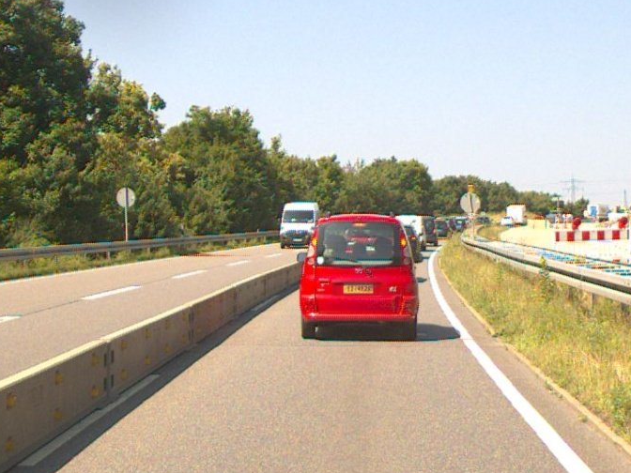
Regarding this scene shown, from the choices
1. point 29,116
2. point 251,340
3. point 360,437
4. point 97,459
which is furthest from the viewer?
point 29,116

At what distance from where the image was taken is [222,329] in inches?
886

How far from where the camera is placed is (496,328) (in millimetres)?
21960

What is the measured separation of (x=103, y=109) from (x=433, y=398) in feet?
179

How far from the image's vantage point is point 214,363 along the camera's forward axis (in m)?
17.0

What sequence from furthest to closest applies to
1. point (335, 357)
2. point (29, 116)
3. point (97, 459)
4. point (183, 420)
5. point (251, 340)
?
point (29, 116)
point (251, 340)
point (335, 357)
point (183, 420)
point (97, 459)

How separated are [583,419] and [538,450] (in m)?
1.68

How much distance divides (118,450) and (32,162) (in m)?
54.1

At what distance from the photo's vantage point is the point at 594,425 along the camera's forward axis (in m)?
11.7

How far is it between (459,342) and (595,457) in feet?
32.9

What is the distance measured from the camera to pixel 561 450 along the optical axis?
408 inches

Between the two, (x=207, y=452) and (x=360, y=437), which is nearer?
(x=207, y=452)

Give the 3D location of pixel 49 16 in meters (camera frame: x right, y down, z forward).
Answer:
(-11.82, -9.35, 67.93)

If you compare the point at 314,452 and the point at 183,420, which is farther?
the point at 183,420

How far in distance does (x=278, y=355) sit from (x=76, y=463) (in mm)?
8449

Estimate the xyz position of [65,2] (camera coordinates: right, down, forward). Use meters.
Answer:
(-11.31, -10.08, 69.04)

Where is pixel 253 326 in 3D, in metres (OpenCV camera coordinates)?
(-0.94, 1.31, 23.33)

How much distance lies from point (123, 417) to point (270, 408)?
130 cm

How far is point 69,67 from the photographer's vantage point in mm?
66655

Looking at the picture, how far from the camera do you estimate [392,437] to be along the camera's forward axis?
1108cm

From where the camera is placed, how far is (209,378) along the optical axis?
15309 millimetres

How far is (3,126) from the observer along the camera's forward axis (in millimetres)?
64163

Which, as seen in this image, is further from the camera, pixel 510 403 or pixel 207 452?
pixel 510 403
